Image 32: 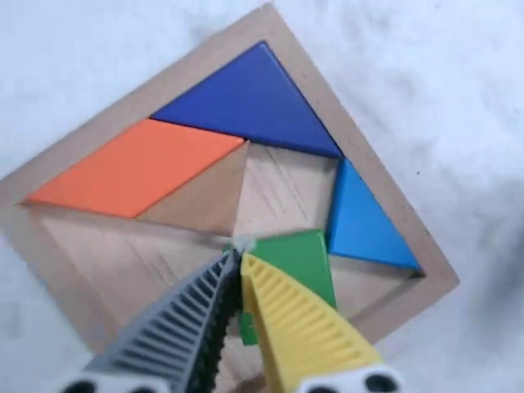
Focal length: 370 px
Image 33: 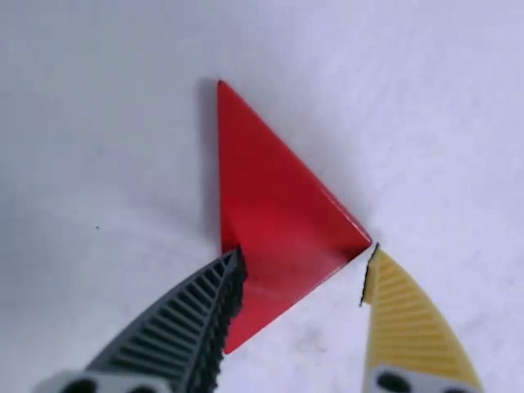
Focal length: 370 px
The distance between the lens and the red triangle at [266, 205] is 11.7 cm.
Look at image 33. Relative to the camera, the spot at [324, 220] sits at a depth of 11.8 cm.
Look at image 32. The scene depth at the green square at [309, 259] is 13.0 cm.
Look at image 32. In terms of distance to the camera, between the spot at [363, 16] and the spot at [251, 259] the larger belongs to the spot at [363, 16].
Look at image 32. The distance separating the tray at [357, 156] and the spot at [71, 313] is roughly 11.4 cm.
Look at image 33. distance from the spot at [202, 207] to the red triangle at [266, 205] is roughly 2.1 cm
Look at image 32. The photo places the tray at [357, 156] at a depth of 13.0 cm.
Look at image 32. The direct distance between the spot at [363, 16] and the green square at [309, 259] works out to 9.7 cm.
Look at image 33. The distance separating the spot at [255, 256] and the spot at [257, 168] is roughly 3.1 cm.
